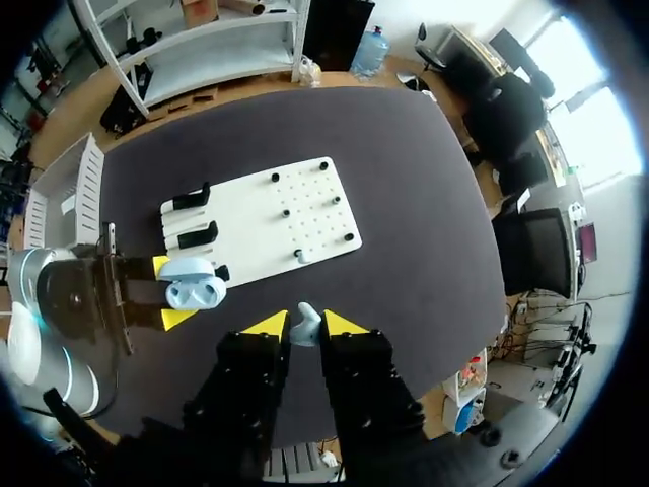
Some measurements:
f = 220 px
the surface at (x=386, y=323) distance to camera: 13 in
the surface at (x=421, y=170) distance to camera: 15 in
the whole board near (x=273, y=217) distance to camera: 12 in
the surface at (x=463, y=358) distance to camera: 13 in
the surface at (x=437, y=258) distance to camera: 14 in
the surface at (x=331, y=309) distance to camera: 12 in
